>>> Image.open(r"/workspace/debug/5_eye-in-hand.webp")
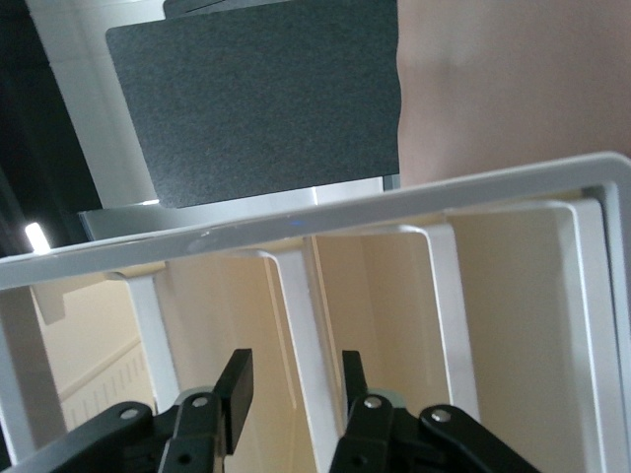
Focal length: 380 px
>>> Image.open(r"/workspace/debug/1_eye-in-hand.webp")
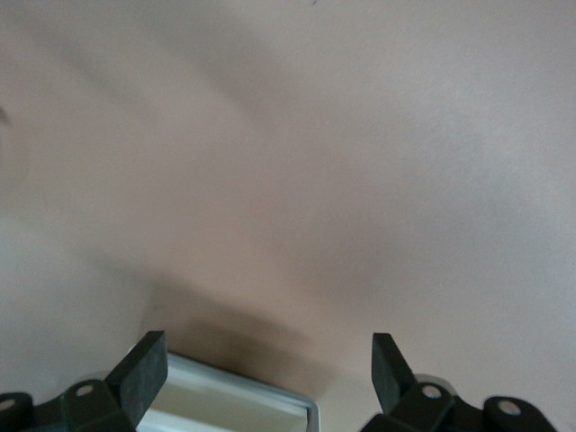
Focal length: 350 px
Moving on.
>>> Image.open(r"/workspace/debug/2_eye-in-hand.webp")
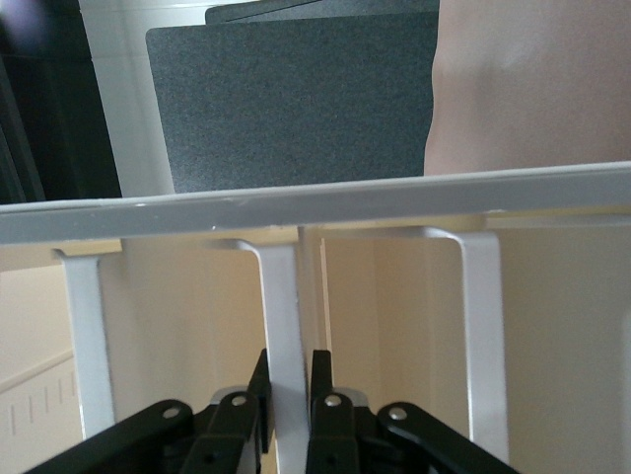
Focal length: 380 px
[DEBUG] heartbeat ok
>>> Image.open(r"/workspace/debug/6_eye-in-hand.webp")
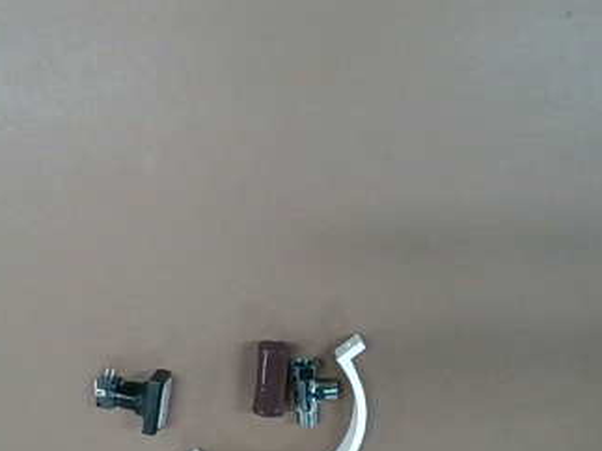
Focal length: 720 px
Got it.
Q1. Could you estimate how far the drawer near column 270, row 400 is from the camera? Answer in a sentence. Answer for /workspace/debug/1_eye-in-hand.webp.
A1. That's 499 millimeters.

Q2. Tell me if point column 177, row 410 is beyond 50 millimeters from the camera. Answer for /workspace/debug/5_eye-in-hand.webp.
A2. Yep

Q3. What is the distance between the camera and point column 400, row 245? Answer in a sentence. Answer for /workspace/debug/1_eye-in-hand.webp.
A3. The depth is 367 millimeters.

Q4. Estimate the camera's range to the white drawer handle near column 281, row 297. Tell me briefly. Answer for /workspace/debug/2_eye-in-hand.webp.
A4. 126 millimeters from the camera.

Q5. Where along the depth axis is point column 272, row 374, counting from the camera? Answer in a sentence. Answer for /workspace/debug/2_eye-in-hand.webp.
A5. It's roughly 129 millimeters from the lens.

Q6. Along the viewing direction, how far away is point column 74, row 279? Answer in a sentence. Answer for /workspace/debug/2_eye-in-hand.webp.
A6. It's 128 millimeters away.

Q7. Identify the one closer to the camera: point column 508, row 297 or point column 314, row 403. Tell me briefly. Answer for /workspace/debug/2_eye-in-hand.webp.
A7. Should be point column 314, row 403.

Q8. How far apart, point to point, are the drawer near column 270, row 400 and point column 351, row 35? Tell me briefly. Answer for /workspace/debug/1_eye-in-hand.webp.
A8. roughly 471 millimeters

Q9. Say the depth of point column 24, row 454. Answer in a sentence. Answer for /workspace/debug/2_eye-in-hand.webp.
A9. I'd say 172 millimeters.

